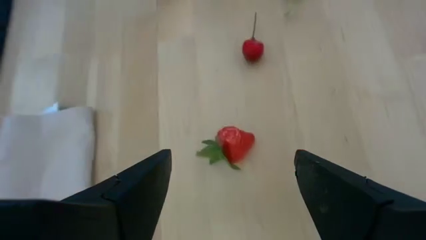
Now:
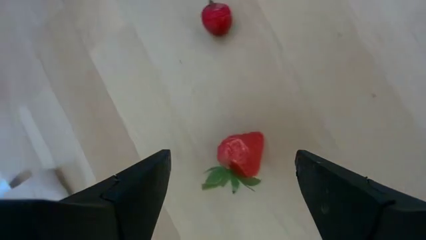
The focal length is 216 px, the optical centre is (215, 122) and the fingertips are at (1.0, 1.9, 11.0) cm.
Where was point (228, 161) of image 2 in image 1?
[223, 139]
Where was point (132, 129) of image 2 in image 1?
[163, 104]
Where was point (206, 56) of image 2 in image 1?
[236, 72]
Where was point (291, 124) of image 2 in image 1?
[278, 137]
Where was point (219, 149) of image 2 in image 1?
[219, 131]
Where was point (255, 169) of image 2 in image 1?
[240, 158]
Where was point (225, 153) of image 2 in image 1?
[223, 134]
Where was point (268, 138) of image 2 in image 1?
[258, 140]
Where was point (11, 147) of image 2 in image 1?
[73, 83]
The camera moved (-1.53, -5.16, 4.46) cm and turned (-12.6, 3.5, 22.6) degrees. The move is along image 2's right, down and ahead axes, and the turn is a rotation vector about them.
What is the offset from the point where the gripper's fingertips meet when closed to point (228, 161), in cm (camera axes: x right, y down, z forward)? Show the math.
Match in image 1: (223, 139)
Lens distortion: small
Corrected for the turn = (223, 139) rotated by (12.6, -3.5, -22.6) degrees = (207, 91)
Shift in y = 91 − 161 = -70 px
Pixels from centre = 91 − 122 = -31 px
Depth = (focal length × move down − pixels from centre × move ahead) ÷ shift = (216 × (-5.16) − (-31) × 4.46) ÷ (-70) = (-1114.56 − (-138.26)) ÷ (-70) = -976.3 ÷ (-70) = 13.9 cm
Right of the camera = (x − centre x) × depth ÷ focal length = (228 − 215) × 13.9 ÷ 216 = 0.8 cm
Down from the camera = (y − centre y) × depth ÷ focal length = (161 − 122) × 13.9 ÷ 216 = 2.5 cm
Offset = (right, down, depth) − fingertips = (0.8, 2.5, 13.9) − (1.0, 1.9, 11.0) = (-0.2, 0.6, 2.9) cm
Would the fingertips close on that exact spot? no
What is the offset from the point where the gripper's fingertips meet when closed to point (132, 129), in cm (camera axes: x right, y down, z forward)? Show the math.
Match in image 1: (163, 104)
Lens distortion: small
Corrected for the turn = (163, 104) rotated by (12.6, -3.5, -22.6) degrees = (135, 81)
Shift in y = 81 − 129 = -48 px
Pixels from centre = 81 − 122 = -41 px
Depth = (focal length × move down − pixels from centre × move ahead) ÷ shift = (216 × (-5.16) − (-41) × 4.46) ÷ (-48) = (-1114.56 − (-182.86)) ÷ (-48) = -931.7 ÷ (-48) = 19.4 cm
Right of the camera = (x − centre x) × depth ÷ focal length = (132 − 215) × 19.4 ÷ 216 = -7.5 cm
Down from the camera = (y − centre y) × depth ÷ focal length = (129 − 122) × 19.4 ÷ 216 = 0.6 cm
Offset = (right, down, depth) − fingertips = (-7.5, 0.6, 19.4) − (1.0, 1.9, 11.0) = (-8.5, -1.3, 8.4) cm
Would the fingertips close on that exact spot? no
